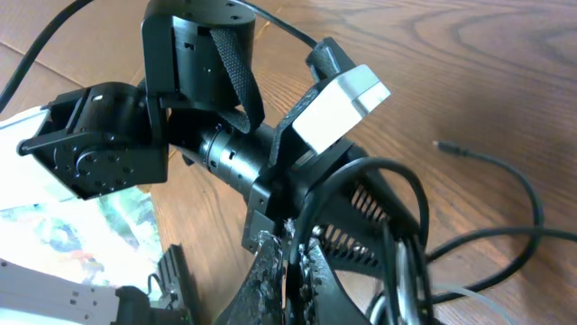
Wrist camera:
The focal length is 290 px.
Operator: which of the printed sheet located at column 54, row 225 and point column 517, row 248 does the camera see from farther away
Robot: printed sheet located at column 54, row 225
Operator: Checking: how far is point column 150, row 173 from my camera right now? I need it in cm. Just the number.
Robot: 20.7
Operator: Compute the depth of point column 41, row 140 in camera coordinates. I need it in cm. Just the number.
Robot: 18.2
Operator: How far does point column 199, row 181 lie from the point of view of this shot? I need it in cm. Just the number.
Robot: 75.3
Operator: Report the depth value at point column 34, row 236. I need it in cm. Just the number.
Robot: 87.2
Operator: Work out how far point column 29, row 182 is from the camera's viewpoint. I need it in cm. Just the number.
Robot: 19.0
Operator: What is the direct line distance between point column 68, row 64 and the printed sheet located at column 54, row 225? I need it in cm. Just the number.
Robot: 49.1
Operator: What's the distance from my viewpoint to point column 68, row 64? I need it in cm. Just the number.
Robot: 73.3
